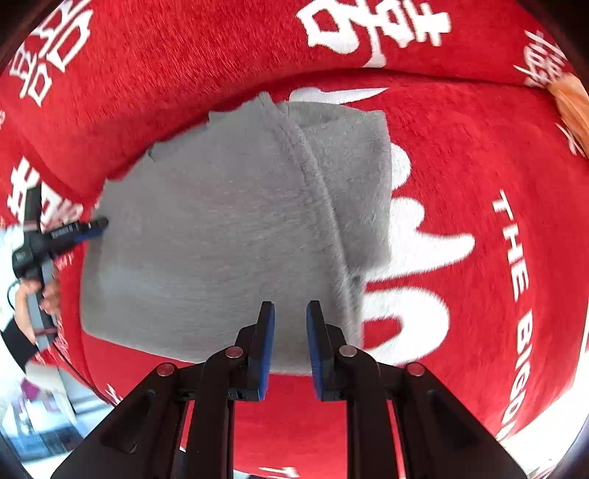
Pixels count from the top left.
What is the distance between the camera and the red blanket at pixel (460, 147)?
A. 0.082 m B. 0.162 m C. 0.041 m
B
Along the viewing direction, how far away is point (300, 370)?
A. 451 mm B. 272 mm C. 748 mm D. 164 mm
D
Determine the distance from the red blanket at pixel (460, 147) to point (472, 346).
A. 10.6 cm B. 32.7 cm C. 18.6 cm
C
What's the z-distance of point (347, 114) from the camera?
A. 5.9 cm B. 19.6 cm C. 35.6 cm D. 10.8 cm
B
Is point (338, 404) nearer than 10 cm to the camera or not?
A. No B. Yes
A
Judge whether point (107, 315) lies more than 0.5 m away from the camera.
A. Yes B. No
B
